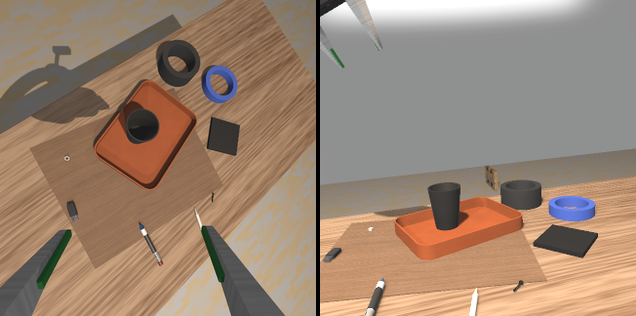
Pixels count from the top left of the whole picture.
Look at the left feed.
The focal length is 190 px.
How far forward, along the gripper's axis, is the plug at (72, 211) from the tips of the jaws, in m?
Looking down the gripper's axis, the fingertips are behind the plug at (72, 211) by 0.262 metres.
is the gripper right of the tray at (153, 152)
No.
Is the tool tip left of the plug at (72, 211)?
No.
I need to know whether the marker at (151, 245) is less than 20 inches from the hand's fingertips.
Yes.
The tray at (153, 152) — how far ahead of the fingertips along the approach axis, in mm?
Ignoring sideways offset, the tray at (153, 152) is ahead of the fingertips along the approach axis by 367 millimetres.
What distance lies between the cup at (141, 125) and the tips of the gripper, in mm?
The gap between the jaw tips and the cup at (141, 125) is about 379 millimetres.
